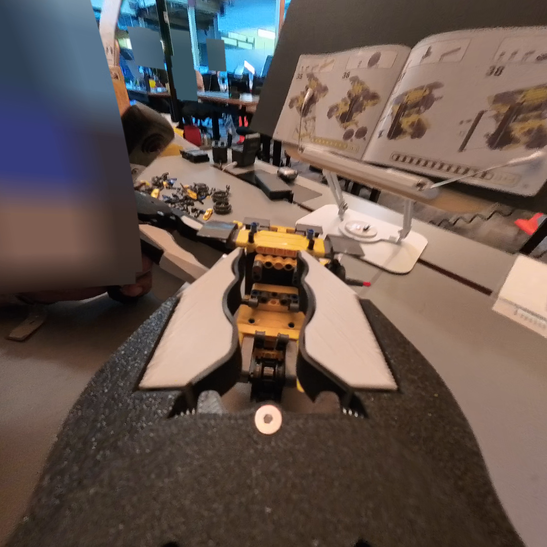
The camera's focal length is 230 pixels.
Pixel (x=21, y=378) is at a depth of 20.8 centimeters.
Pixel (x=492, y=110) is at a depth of 22.8 centimeters.
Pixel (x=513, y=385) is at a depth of 23.5 centimeters.
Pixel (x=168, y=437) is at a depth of 4.9 centimeters.
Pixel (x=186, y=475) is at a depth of 4.4 centimeters.
